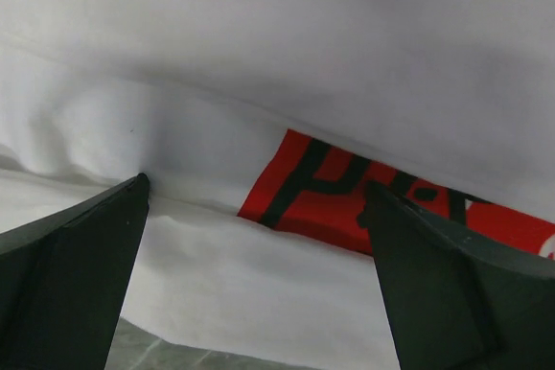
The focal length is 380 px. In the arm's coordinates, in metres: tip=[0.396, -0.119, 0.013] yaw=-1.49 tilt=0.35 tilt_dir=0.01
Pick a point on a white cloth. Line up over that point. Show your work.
White cloth: pixel (407, 36)
Going straight down, the gripper lands at: (256, 185)
Offset right in the picture ≈ 0.049 m
Offset up in the picture ≈ 0.060 m
Picture right, in the arm's axes = (cos(yaw), sin(yaw)) = (cos(-1.49), sin(-1.49)) = (0.081, -0.997)
Picture up, in the arm's axes = (-sin(yaw), cos(yaw)) = (0.997, 0.081)
Move = offset right × picture right + offset up × picture up = 0.049 × (0.081, -0.997) + 0.060 × (0.997, 0.081) = (0.064, -0.044) m
Target = tip + move = (0.396, -0.119) + (0.064, -0.044) = (0.460, -0.163) m
Length of the move = √(0.064² + (-0.044)²) = 0.078 m
Lined up before moving (within 0.02 m)? 0.078 ≥ 0.02, so no
